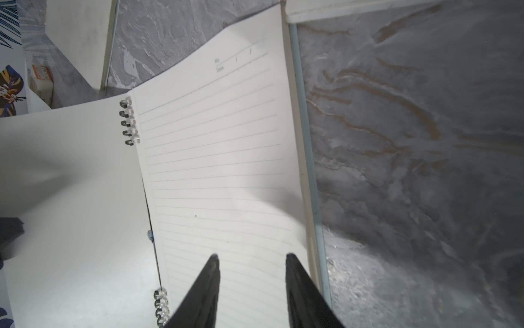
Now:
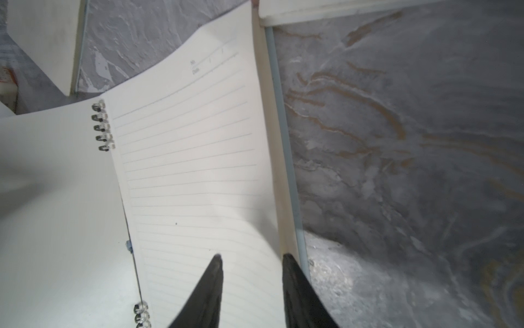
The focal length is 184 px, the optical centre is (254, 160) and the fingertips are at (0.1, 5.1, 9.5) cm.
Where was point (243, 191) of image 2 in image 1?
[266, 185]
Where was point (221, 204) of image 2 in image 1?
[241, 198]
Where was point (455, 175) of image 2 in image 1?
[494, 179]
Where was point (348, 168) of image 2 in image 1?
[374, 168]
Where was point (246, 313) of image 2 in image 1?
[271, 308]
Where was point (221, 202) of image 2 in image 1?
[242, 195]
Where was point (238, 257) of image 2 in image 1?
[257, 250]
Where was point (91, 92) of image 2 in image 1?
[119, 88]
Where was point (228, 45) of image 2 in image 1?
[257, 46]
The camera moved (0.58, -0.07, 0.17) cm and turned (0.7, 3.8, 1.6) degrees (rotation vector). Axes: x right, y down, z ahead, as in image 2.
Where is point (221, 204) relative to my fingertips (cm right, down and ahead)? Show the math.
Match in image 1: (241, 198)
Lens distortion: small
Corrected for the turn = (241, 198) rotated by (-0.7, -3.8, -1.6) degrees = (230, 201)
Shift in x = 230 - 221 = 9 px, too small to triangulate
Depth by eye ≈ 13.1 cm
Right of the camera ≈ -2.4 cm
Down from the camera ≈ 2.9 cm
Offset = (right, down, depth) - fingertips = (-2.4, 2.9, 13.1) - (0.1, 5.1, 9.5) = (-2.5, -2.2, 3.6) cm
Between the fingers? no
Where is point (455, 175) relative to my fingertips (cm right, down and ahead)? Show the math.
Match in image 1: (494, 179)
Lens distortion: small
Corrected for the turn = (494, 179) rotated by (-0.7, -3.8, -1.6) degrees = (464, 174)
Shift in x = 464 - 455 = 9 px, too small to triangulate
Depth by eye ≈ 7.9 cm
Right of the camera = (x - centre x) · depth / focal length = (455 - 254) · 7.9 / 184 = 8.6 cm
Down from the camera = (y - centre y) · depth / focal length = (175 - 160) · 7.9 / 184 = 0.6 cm
Offset = (right, down, depth) - fingertips = (8.6, 0.6, 7.9) - (0.1, 5.1, 9.5) = (8.5, -4.5, -1.6) cm
Between the fingers? no
